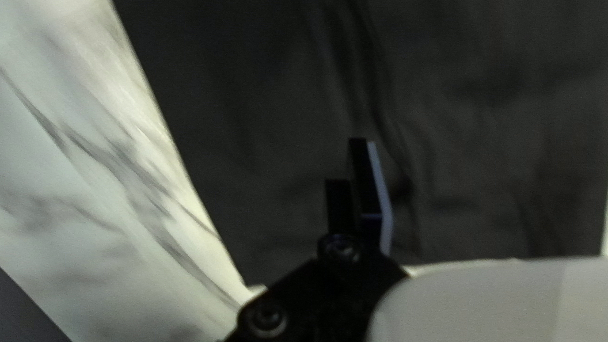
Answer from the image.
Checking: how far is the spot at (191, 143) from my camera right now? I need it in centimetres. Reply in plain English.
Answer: Looking through the camera, the spot at (191, 143) is about 29.4 centimetres away.
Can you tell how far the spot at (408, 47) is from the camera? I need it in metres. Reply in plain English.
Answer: The spot at (408, 47) is at a depth of 0.228 metres.
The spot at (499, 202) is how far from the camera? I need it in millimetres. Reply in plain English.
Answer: The spot at (499, 202) appears at a camera distance of 268 millimetres.
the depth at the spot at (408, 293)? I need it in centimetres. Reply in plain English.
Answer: The depth of the spot at (408, 293) is 7.9 centimetres.
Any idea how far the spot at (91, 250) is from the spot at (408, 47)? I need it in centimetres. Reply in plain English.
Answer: The spot at (91, 250) and the spot at (408, 47) sit about 30.4 centimetres from each other.
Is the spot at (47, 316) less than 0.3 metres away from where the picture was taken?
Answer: No.
